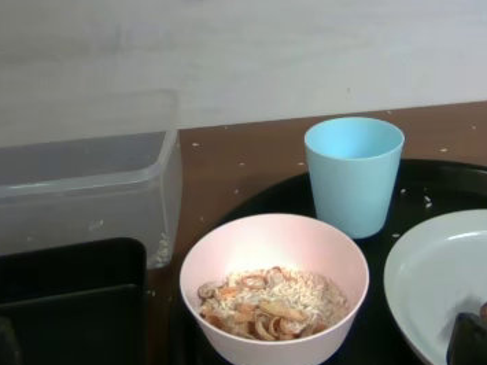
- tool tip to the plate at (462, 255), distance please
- Around 30.5 centimeters
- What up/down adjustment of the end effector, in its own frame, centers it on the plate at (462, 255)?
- 13.0 centimeters down
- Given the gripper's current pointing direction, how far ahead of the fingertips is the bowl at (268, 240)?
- Around 20.6 centimeters
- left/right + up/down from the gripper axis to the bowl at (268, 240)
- 2.3 centimeters to the right, then 11.1 centimeters down
